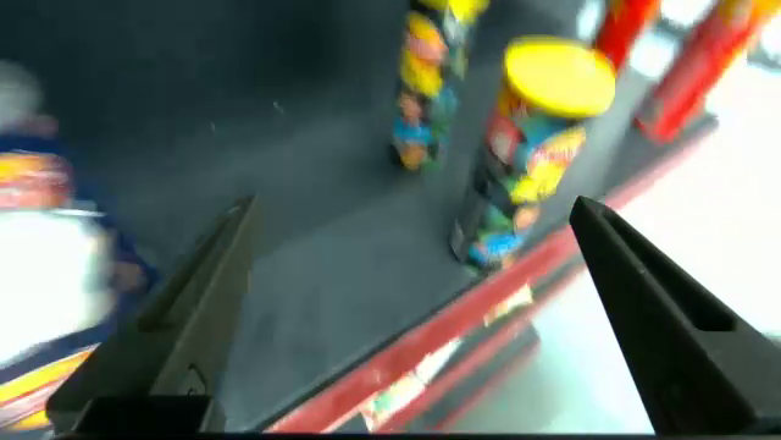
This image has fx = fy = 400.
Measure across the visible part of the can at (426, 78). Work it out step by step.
Physical span ≈ 6.0 cm
Edges: (400, 71), (457, 88)
Span in pixels = sqrt((457 - 400)^2 + (88 - 71)^2) = 59 px
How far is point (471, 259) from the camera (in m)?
0.404
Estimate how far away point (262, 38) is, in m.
0.435
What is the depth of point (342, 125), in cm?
55.1
